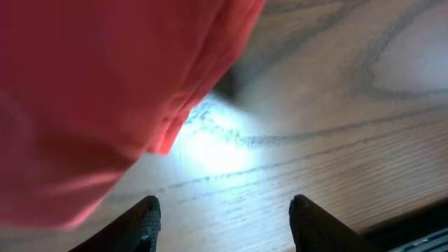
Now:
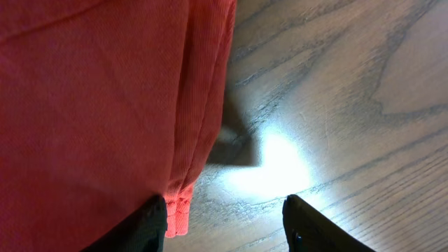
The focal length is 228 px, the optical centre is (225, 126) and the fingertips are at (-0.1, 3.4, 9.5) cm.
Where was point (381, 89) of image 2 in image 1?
[377, 63]
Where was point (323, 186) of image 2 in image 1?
[306, 136]
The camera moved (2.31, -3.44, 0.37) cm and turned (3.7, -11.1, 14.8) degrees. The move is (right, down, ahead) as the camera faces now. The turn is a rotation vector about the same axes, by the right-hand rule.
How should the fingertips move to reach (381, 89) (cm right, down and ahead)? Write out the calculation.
In image 1: (377, 63)
Lens distortion: small
Corrected for the turn = (377, 63) rotated by (-3.7, 11.1, -14.8) degrees = (422, 22)
Disparity in y = 22 - 89 = -67 px
Pixels from centre = 22 - 126 = -104 px
Depth = (focal length * move down - pixels from centre * move ahead) / disparity = (228 * (-3.44) - (-104) * 0.37) / (-67) = (-784.32 - (-38.48)) / (-67) = -745.84 / (-67) = 11.1 cm
Right of the camera = (x - centre x) * depth / focal length = (381 - 225) * 11.1 / 228 = 7.6 cm
Down from the camera = (y - centre y) * depth / focal length = (89 - 126) * 11.1 / 228 = -1.8 cm
Offset = (right, down, depth) - fingertips = (7.6, -1.8, 11.1) - (-0.1, 3.4, 9.5) = (7.7, -5.2, 1.6) cm
Is that point where the fingertips would close? no
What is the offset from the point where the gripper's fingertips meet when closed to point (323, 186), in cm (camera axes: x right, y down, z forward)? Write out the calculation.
In image 1: (306, 136)
Lens distortion: small
Corrected for the turn = (306, 136) rotated by (-3.7, 11.1, -14.8) degrees = (362, 123)
Disparity in y = 123 - 186 = -63 px
Pixels from centre = 123 - 126 = -3 px
Depth = (focal length * move down - pixels from centre * move ahead) / disparity = (228 * (-3.44) - (-3) * 0.37) / (-63) = (-784.32 - (-1.11)) / (-63) = -783.21 / (-63) = 12.4 cm
Right of the camera = (x - centre x) * depth / focal length = (323 - 225) * 12.4 / 228 = 5.3 cm
Down from the camera = (y - centre y) * depth / focal length = (186 - 126) * 12.4 / 228 = 3.3 cm
Offset = (right, down, depth) - fingertips = (5.3, 3.3, 12.4) - (-0.1, 3.4, 9.5) = (5.4, -0.1, 2.9) cm
Is that point where the fingertips would close? no
